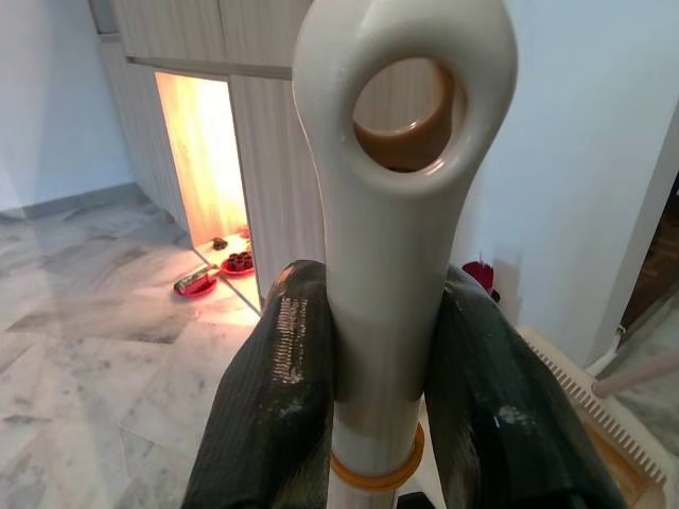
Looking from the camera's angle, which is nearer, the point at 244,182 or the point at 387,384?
the point at 387,384

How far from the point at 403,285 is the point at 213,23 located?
1.09 m

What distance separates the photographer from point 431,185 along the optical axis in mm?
60

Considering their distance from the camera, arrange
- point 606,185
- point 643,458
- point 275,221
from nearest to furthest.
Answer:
point 643,458, point 606,185, point 275,221

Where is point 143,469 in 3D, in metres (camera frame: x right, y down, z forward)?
(-0.420, 0.451, 0.902)

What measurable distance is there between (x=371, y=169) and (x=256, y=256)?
3.904ft

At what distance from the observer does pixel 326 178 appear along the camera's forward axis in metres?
0.06

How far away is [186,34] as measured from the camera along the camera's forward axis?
3.682 ft

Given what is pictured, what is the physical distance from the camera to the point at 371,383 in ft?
0.27

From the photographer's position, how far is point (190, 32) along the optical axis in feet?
3.58

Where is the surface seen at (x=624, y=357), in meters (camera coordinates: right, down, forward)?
(0.717, 0.268, 1.111)

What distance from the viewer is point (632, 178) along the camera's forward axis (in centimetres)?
79.3

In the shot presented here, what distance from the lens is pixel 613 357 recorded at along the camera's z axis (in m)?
1.04

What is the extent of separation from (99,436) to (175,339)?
0.33 meters

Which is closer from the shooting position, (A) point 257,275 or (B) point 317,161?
(B) point 317,161

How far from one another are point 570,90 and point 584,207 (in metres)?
0.23

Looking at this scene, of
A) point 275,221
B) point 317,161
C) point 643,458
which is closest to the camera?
point 317,161

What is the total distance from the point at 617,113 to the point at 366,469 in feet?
2.92

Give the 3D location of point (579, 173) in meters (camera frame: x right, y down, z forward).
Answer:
(0.463, -0.159, 0.854)

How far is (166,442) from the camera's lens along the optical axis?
0.95 meters

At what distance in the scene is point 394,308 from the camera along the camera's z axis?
0.07 metres

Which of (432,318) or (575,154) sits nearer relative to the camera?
(432,318)

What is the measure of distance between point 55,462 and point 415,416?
112.1cm
